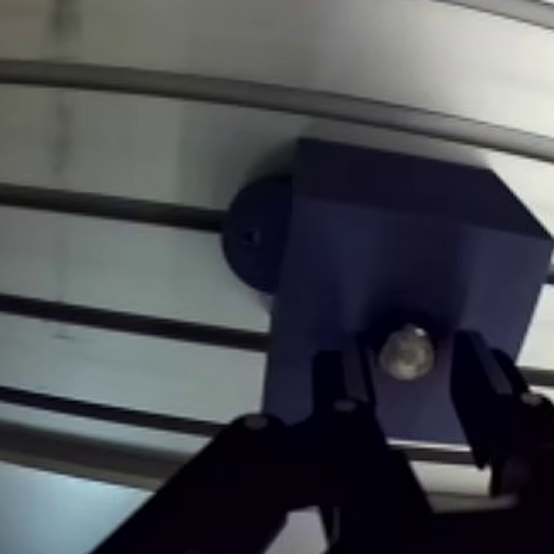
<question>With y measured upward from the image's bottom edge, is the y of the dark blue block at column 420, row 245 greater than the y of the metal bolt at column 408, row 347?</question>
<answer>Yes.</answer>
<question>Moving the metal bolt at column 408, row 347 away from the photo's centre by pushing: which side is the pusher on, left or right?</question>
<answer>Left.</answer>
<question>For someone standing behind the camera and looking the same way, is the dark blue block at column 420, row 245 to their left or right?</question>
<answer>Right.</answer>
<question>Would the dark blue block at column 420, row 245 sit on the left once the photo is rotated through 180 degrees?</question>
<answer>Yes.</answer>
